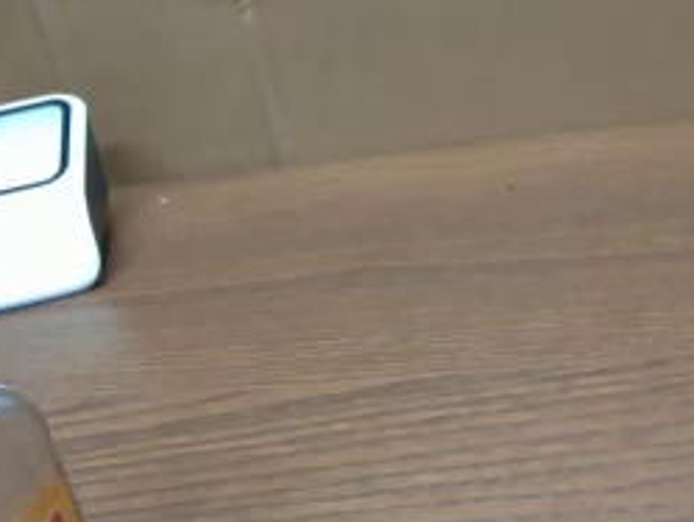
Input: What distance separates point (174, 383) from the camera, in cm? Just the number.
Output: 45.0
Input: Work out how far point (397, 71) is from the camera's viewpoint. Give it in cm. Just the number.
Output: 60.7
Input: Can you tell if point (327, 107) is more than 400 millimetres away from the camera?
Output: yes
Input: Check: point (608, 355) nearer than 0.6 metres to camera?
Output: yes
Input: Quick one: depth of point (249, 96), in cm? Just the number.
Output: 63.4
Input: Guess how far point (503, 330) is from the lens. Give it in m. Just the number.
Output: 0.433
